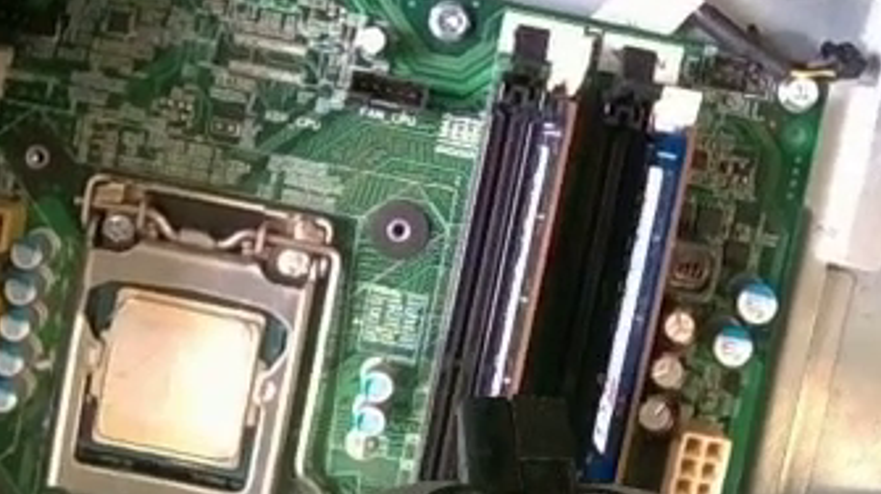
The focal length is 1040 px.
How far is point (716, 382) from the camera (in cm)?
21.3
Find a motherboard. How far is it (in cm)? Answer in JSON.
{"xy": [80, 240], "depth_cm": 21.0}
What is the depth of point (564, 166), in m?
0.20
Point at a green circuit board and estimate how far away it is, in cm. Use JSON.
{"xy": [185, 61], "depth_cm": 21.0}
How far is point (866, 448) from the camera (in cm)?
23.3
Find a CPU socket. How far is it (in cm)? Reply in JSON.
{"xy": [209, 292], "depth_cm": 20.8}
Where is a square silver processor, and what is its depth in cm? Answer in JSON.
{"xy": [180, 358], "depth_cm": 20.8}
